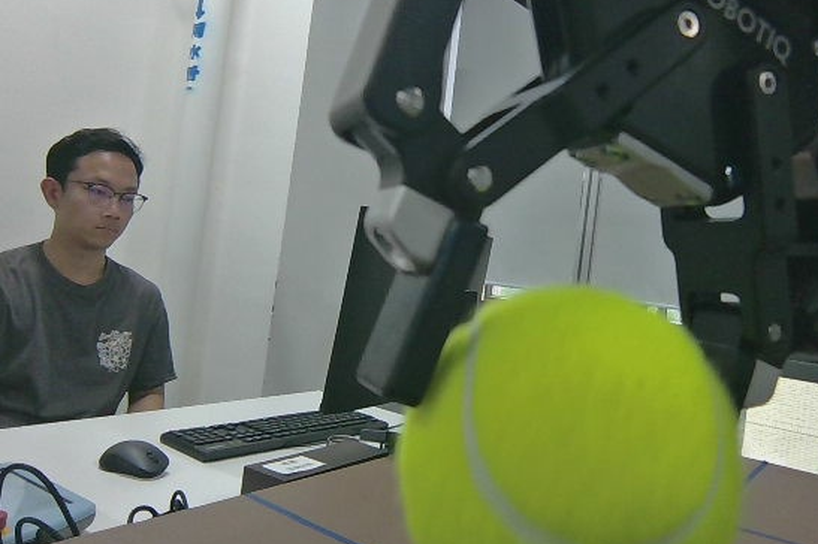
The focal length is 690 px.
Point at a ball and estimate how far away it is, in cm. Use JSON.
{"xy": [569, 468], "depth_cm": 12.3}
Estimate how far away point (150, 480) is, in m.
1.032
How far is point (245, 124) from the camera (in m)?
2.439
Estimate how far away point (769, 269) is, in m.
0.168
